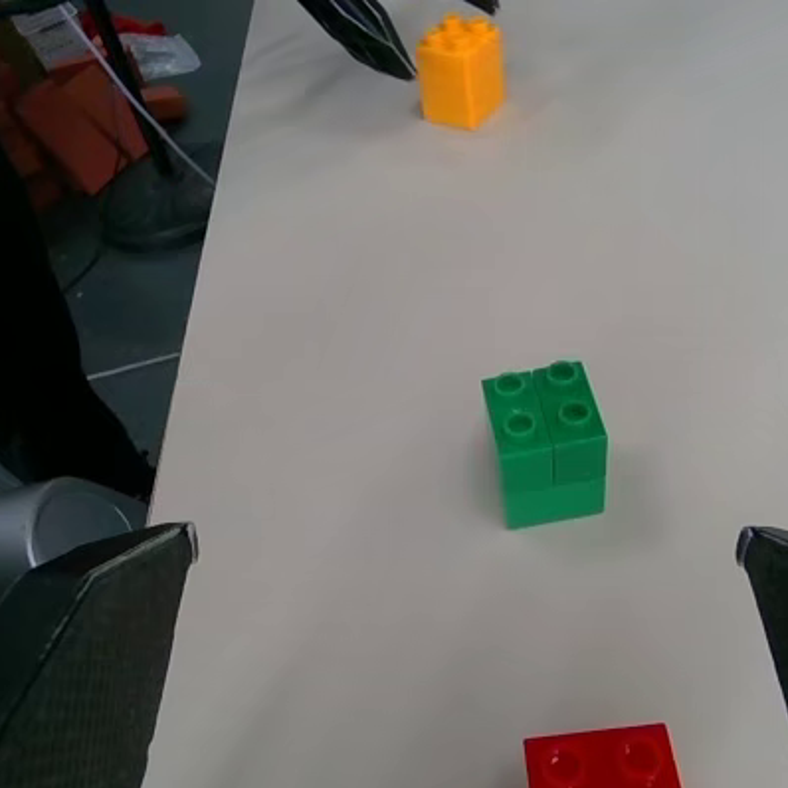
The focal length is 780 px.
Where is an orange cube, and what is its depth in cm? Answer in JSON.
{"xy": [460, 54], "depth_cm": 35.6}
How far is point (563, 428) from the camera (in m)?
0.211
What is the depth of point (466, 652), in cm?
21.4
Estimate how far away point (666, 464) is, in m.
0.246
